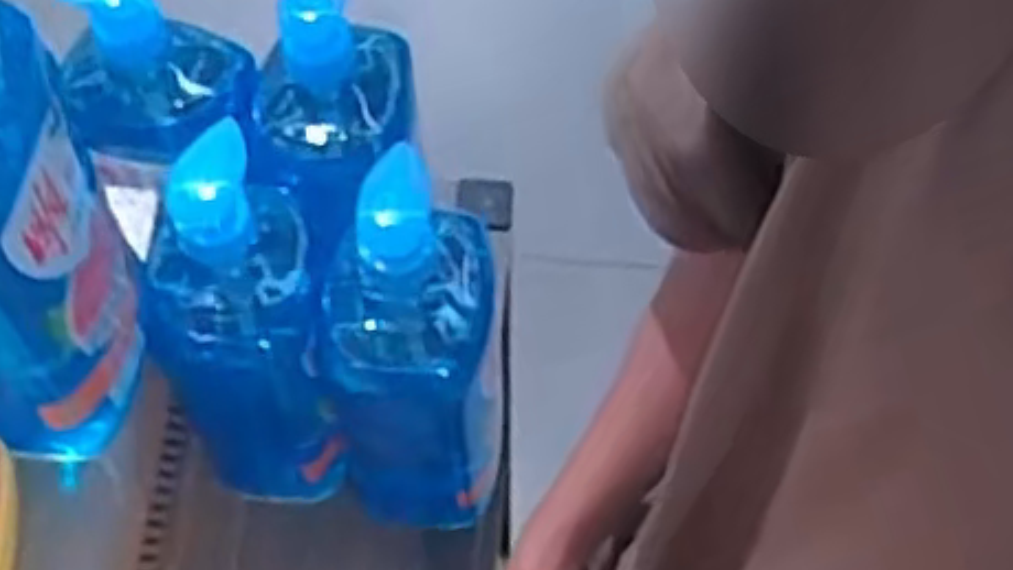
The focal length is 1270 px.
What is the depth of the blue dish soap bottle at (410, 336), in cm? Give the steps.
Endpoints: (412, 142), (412, 527)
Real size ≈ 19.9 cm
Size in the image = 527 - 142 = 385 px
Distance = focal length × real size / size in the image = 1270 × 19.9 / 385 = 65.6 cm
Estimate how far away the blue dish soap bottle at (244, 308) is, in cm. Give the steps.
Endpoints: (219, 120), (284, 502)
Real size ≈ 20.6 cm
Size in the image = √((284 - 219)² + (502 - 120)²) = 387 px
Distance = focal length × real size / size in the image = 1270 × 20.6 / 387 = 67.6 cm
